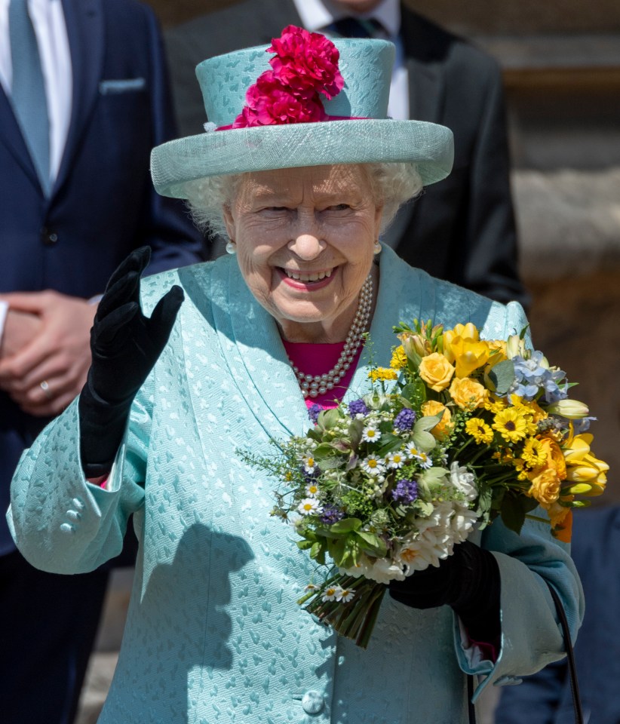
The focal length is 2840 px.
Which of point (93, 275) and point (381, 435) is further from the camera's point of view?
point (93, 275)

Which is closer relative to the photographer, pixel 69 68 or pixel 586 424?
pixel 586 424

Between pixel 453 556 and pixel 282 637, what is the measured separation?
1.19ft

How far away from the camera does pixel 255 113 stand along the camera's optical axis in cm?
480

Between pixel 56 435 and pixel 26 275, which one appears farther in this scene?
pixel 26 275

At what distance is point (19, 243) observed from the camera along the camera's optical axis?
6.69 m

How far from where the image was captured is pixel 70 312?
259 inches

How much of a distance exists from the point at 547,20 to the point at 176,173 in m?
5.97

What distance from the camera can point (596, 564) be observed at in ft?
23.0

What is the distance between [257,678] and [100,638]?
5136 mm

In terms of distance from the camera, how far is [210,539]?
4.88 m

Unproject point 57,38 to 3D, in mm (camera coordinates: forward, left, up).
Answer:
(6918, 614, 789)

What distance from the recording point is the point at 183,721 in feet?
16.0

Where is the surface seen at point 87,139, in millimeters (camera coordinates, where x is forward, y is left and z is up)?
(6859, 538, 536)

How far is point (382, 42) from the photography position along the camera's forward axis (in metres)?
5.02

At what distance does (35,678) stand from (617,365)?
4644 millimetres

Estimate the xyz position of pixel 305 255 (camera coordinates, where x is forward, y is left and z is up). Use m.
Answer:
(4.82, 0.01, 0.18)

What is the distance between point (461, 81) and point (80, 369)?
6.03ft

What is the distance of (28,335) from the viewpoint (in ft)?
21.4

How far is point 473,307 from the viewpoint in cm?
533

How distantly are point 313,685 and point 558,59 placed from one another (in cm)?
607
